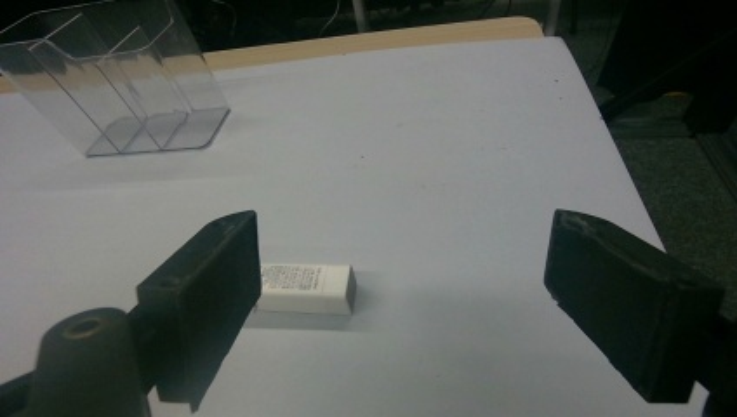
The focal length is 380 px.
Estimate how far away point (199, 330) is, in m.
0.07
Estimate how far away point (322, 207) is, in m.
0.24
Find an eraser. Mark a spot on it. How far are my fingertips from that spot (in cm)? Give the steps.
Where the fingertips would meet: pixel (397, 229), depth ≈ 11.2 cm
Eraser: pixel (303, 289), depth ≈ 17.9 cm
Ahead = object depth - fingertip depth = 17.9 - 11.2 = 6.7 cm
Right of the fingertips ≈ -3.9 cm
Down from the fingertips ≈ 3.2 cm
Total distance = sqrt(ahead^2 + right^2 + down^2) = sqrt(6.7^2 + (-3.9)^2 + 3.2^2) = 8.4 cm
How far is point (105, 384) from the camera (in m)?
0.05
